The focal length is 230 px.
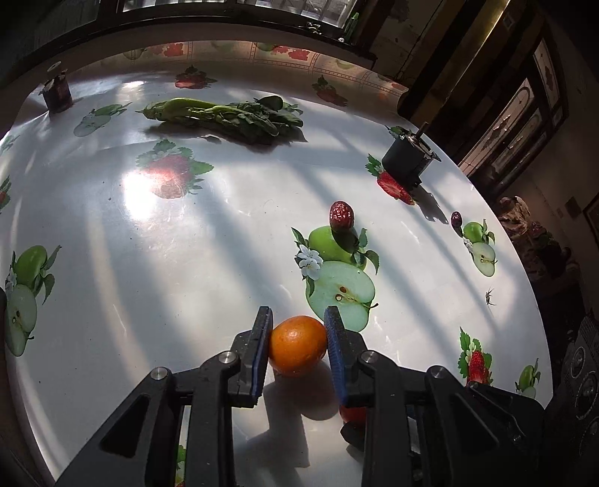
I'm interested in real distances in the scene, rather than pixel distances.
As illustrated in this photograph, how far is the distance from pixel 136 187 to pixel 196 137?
90 mm

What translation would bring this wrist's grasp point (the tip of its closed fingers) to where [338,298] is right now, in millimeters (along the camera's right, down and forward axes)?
(29, -2, 30)

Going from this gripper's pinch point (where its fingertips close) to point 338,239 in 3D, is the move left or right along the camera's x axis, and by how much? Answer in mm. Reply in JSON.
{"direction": "right", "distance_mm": 33}

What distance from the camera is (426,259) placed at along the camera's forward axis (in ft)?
0.713

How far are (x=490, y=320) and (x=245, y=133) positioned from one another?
368mm

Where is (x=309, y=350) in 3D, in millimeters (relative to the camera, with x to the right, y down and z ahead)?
(5, 44, 97)

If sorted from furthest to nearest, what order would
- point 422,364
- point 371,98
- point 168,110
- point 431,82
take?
point 431,82, point 371,98, point 168,110, point 422,364

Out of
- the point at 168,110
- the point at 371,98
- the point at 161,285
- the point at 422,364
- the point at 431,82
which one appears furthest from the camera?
the point at 431,82

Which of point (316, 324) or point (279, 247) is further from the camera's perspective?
point (279, 247)

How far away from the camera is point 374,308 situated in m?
0.166

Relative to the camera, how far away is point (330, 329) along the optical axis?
10.2cm

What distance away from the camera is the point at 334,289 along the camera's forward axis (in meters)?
0.163

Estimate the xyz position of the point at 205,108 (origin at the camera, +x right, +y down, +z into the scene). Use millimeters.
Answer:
(-105, -162, 207)

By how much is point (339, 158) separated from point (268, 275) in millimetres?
183

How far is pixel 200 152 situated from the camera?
19.4cm

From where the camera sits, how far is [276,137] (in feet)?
0.794

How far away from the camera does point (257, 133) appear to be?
21.8 centimetres

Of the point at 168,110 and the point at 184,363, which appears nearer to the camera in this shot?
the point at 184,363

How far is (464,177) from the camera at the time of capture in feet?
1.059

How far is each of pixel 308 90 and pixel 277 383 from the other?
1.501 ft

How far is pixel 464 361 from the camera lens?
0.164 m

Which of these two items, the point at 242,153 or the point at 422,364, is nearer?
the point at 422,364

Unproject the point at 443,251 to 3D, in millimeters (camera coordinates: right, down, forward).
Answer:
(171, -1, 236)

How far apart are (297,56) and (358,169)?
0.972ft

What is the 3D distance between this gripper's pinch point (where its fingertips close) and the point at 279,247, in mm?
54

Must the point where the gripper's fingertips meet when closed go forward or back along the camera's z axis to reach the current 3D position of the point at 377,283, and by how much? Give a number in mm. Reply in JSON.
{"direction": "forward", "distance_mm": 49}

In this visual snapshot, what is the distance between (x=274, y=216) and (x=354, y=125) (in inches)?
10.59
